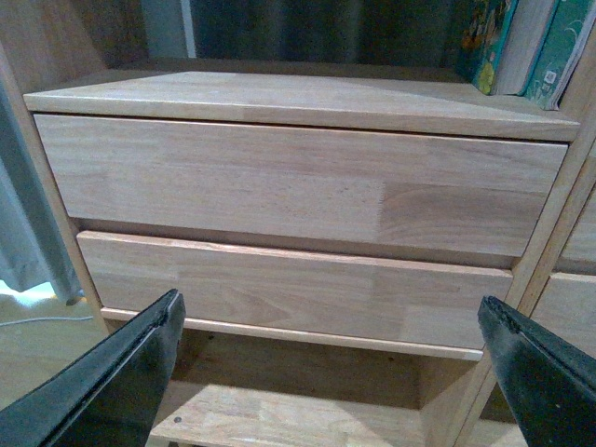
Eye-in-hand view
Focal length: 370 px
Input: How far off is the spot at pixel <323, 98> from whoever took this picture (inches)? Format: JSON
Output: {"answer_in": 15.8}
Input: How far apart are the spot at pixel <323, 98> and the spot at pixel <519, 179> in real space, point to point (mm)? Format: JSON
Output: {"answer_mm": 216}
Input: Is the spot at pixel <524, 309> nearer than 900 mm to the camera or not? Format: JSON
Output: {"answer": true}
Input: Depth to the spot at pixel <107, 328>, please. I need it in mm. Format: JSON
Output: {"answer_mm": 577}
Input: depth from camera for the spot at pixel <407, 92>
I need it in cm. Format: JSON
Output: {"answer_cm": 43.0}
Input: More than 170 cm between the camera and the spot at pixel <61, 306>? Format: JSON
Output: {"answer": false}
